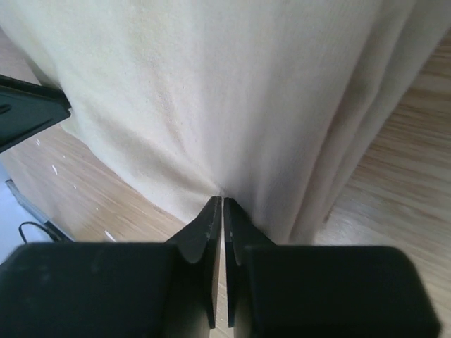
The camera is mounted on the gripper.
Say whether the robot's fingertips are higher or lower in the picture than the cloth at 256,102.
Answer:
lower
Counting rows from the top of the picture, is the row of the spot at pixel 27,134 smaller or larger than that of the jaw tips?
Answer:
smaller
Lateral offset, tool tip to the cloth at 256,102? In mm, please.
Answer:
right 16 millimetres
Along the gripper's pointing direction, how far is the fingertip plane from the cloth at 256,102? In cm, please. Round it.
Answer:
approximately 2 centimetres
